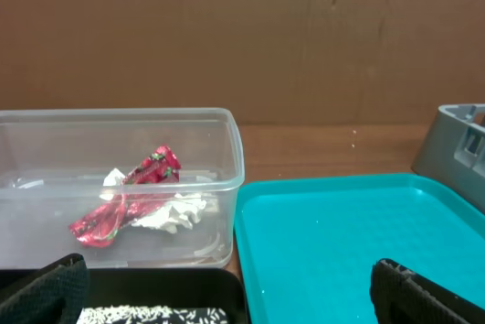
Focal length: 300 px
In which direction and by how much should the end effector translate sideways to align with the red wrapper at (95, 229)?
Best guess: 12 cm left.
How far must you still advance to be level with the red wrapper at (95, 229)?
Looks like 15 cm.
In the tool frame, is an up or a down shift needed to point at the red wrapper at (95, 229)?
It's down.
